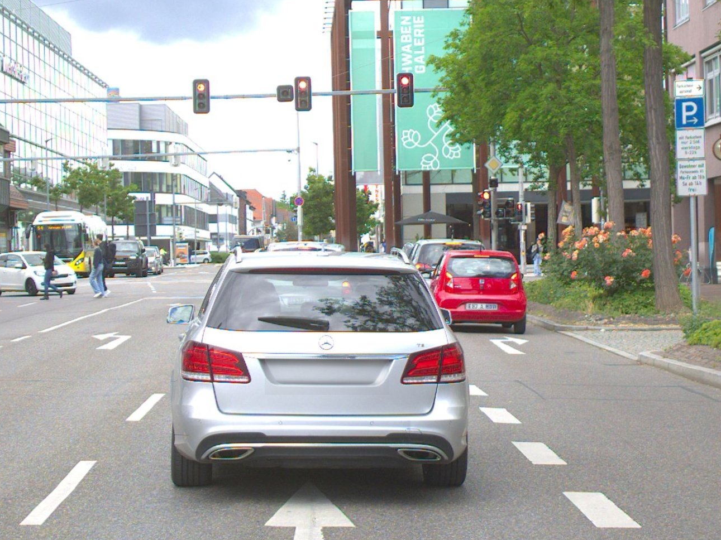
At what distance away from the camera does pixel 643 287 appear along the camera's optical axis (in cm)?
3753

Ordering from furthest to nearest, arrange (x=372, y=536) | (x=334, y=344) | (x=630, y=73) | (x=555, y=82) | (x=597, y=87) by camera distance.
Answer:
(x=597, y=87) > (x=555, y=82) > (x=630, y=73) > (x=334, y=344) > (x=372, y=536)

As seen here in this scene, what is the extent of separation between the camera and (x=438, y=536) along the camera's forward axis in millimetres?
10170

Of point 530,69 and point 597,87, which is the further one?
point 597,87

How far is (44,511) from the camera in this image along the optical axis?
35.9ft

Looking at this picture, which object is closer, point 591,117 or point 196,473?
point 196,473

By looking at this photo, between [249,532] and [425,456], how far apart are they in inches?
47.8

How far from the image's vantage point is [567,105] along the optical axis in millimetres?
43996

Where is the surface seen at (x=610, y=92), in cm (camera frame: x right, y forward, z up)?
(609, 4680, 430)

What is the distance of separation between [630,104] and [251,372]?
31.1 m

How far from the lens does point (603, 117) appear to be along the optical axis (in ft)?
143

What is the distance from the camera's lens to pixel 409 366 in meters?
10.8

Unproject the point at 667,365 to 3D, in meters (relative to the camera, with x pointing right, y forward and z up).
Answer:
(3.99, 24.93, -1.23)

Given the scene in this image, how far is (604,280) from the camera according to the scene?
37.8 m

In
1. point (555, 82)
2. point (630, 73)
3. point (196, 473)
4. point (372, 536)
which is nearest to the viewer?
point (372, 536)

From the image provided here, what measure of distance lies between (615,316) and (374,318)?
23667 millimetres

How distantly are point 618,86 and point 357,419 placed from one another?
31051 millimetres

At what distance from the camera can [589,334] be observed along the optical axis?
108 feet

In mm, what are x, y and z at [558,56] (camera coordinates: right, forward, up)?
(4598, 44479, 4930)

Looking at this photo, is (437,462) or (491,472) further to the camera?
(491,472)

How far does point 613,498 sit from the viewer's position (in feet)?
38.5

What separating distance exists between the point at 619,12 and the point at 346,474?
31.4m

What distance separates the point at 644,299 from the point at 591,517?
26560 millimetres
